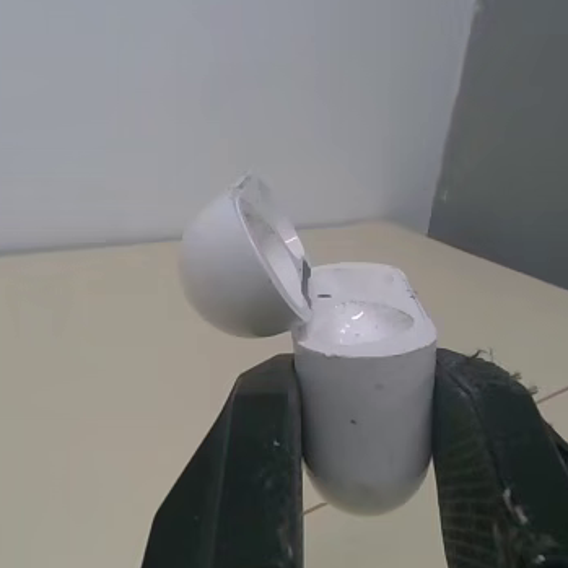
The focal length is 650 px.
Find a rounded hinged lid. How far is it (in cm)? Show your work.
Location: (243, 262)
Opposite edges: (211, 202), (276, 333)
Apparent span = √((276 - 211)² + (333 - 202)²) = 146 px
Actual span ≈ 2.0 cm
Depth = focal length · actual span / apparent span = 650 · 2.0 / 146 = 8.9 cm
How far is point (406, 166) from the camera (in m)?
0.87
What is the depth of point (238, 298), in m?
0.08
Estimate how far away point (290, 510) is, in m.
0.06
